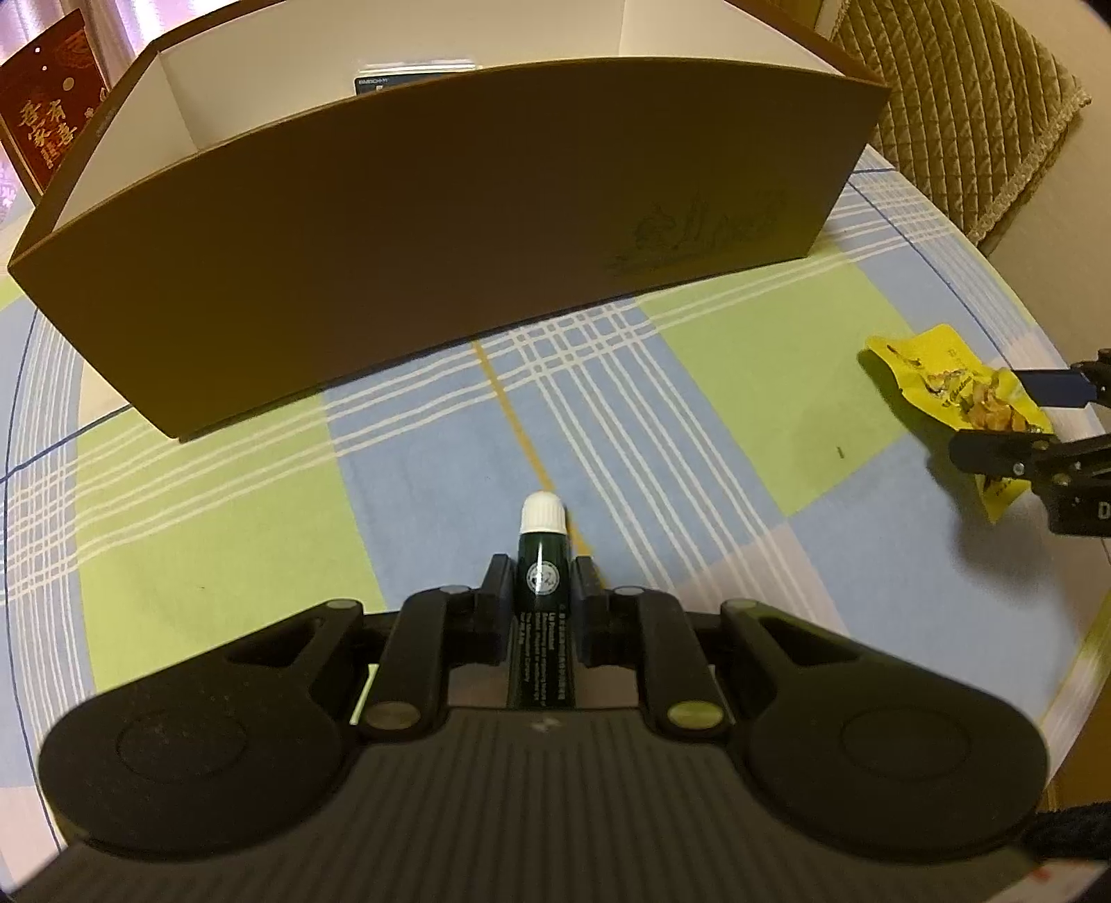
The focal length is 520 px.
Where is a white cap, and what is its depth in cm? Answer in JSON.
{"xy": [541, 512], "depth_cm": 16.6}
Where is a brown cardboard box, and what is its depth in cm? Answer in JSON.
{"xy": [248, 233], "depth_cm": 12.7}
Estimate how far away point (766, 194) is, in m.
0.197
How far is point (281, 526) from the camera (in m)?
0.180
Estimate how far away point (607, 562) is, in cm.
17.8
